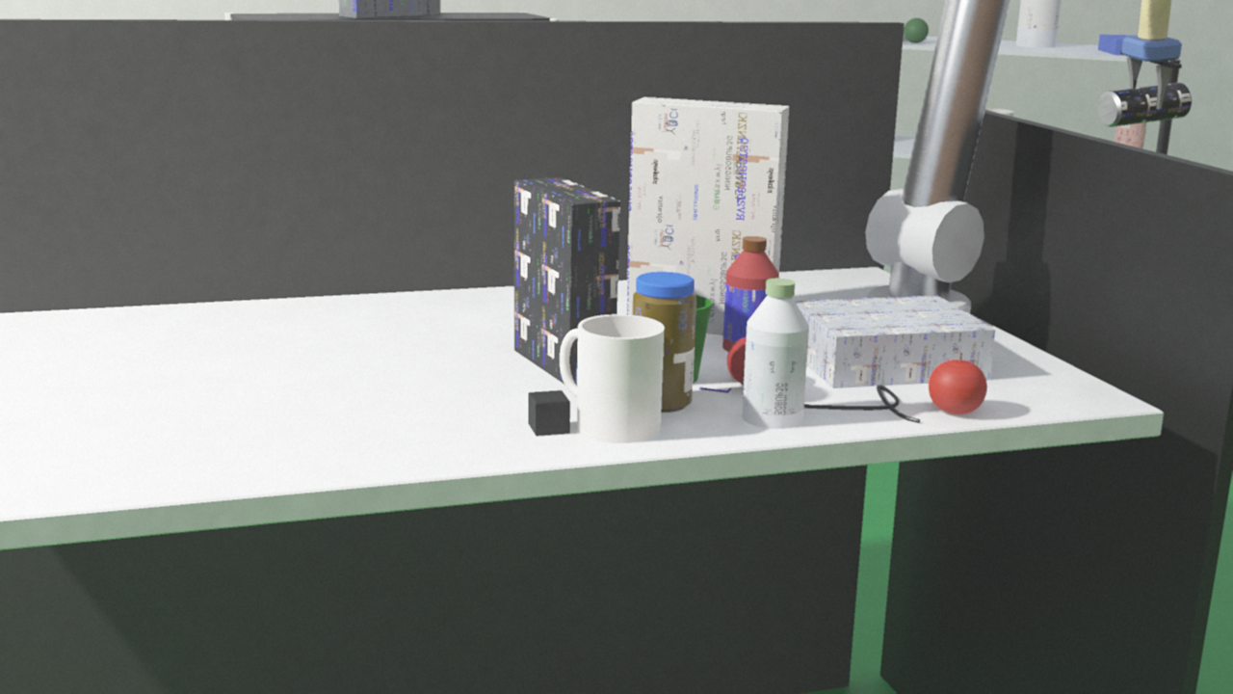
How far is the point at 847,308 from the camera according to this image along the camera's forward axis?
1704 millimetres

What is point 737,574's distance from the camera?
7.448 feet

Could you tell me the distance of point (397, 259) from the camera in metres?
1.951

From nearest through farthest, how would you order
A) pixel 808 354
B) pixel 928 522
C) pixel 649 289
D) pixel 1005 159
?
pixel 649 289 < pixel 808 354 < pixel 1005 159 < pixel 928 522

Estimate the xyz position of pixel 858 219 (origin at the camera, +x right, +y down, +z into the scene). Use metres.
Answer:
(0.372, -0.196, 2.149)

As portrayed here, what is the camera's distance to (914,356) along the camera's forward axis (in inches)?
63.81

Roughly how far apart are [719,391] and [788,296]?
18.0 cm

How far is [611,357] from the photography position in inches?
55.06

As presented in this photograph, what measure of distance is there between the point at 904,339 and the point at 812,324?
11.2 centimetres

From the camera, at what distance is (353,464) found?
1.354 metres

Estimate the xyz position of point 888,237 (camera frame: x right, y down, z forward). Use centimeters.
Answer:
(35.7, -14.4, 183.8)

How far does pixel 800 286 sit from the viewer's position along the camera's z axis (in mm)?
2054

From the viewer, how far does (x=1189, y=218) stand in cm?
161.8

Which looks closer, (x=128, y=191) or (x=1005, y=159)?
(x=128, y=191)

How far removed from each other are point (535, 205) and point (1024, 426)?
0.597 m

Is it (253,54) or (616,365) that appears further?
(253,54)

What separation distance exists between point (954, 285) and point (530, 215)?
79.0 cm
